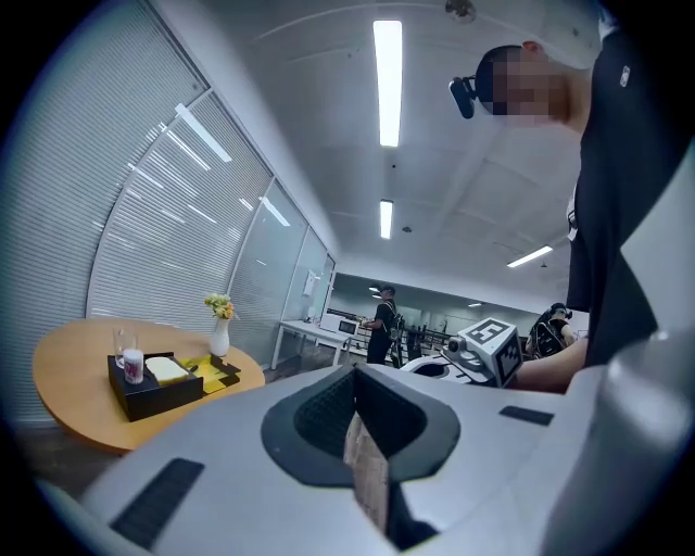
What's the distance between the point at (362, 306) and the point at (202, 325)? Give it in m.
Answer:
Roughly 4.016 metres
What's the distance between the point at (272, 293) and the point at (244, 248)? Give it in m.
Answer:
Roughly 0.767 metres
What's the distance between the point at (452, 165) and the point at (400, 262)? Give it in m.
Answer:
Roughly 2.485 metres
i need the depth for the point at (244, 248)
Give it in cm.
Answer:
Roughly 148.3 centimetres
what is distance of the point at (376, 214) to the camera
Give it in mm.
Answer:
Roughly 3555 millimetres
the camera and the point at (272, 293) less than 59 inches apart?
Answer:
No
